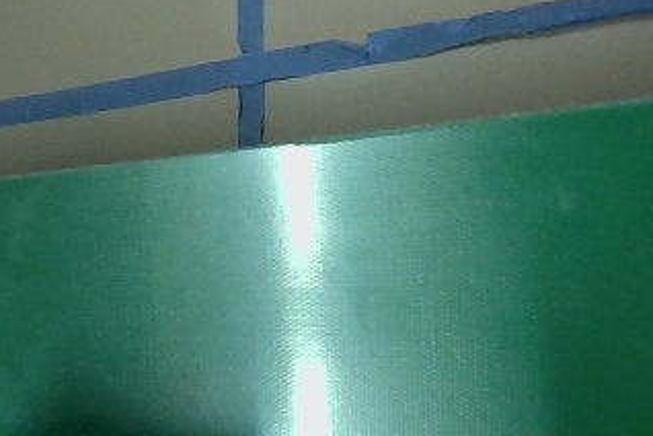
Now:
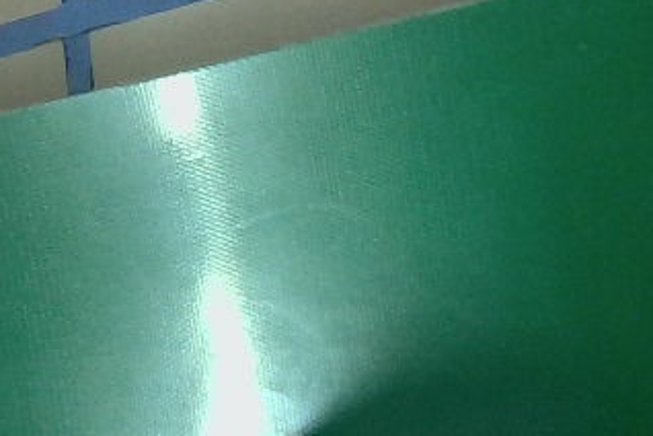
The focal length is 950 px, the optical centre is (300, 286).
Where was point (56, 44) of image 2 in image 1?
[232, 91]
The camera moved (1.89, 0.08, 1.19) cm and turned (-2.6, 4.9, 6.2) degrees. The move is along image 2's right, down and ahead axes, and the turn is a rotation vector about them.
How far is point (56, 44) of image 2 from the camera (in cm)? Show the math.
Same point in image 1: (232, 91)
Lens distortion: small
Corrected for the turn = (232, 91) rotated by (2.6, -4.9, -6.2) degrees = (125, 56)
Parallax in x = 125 - 56 = 69 px
Pixels from centre = 125 - 300 = -175 px
Depth = (focal length × move right - pixels from centre × move ahead) / parallax = (950 × 1.89 - (-175) × 1.19) / 69 = (1795.5 - (-208.25)) / 69 = 2003.75 / 69 = 29.0 cm
